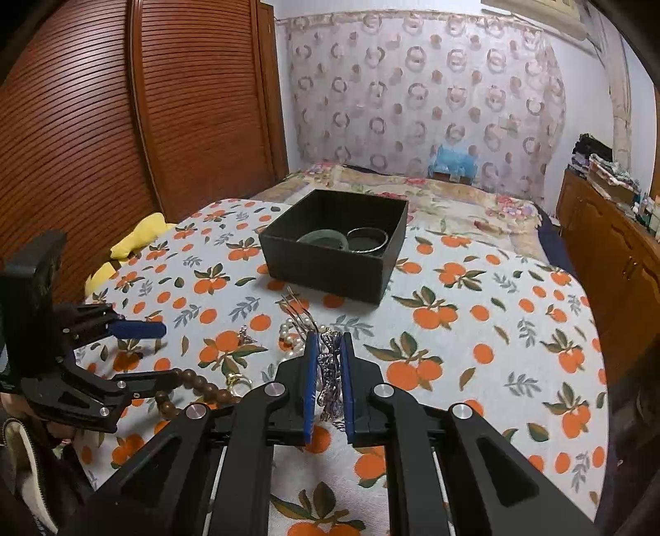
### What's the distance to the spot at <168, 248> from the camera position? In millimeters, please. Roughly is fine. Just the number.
366

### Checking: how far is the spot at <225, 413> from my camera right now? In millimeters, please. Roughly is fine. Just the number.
71

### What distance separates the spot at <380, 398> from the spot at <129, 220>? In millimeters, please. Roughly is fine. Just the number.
1022

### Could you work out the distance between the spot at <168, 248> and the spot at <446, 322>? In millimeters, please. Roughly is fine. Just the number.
418

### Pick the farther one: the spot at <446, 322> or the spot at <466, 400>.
spot at <446, 322>

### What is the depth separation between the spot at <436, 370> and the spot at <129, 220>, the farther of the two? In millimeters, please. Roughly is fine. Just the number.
531

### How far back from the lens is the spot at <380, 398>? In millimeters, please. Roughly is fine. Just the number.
75

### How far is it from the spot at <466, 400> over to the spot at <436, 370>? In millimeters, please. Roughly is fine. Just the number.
37

